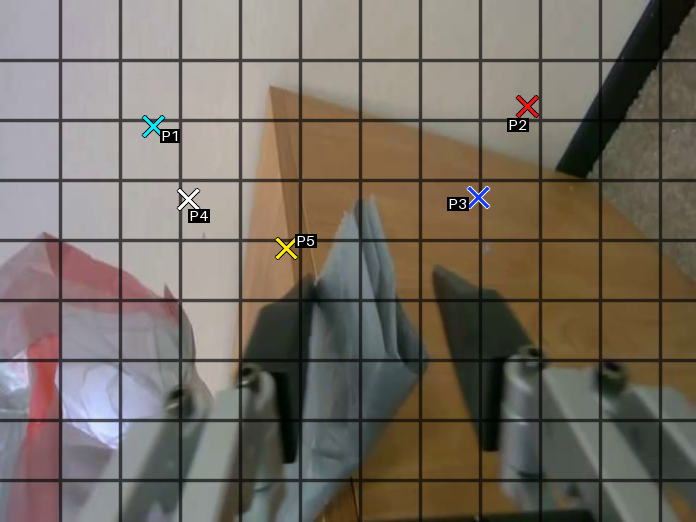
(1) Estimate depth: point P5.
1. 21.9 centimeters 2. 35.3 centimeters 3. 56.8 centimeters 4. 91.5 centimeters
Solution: 1.
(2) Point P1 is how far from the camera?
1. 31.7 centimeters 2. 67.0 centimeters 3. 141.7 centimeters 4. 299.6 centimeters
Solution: 1.
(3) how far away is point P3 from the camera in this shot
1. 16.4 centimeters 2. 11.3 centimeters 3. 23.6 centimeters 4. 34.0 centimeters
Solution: 4.
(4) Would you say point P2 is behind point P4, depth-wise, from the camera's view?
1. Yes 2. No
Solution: 1.
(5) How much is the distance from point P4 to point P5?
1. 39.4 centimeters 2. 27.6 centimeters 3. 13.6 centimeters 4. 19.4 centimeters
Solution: 4.
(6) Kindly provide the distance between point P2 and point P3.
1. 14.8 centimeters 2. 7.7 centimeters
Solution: 1.
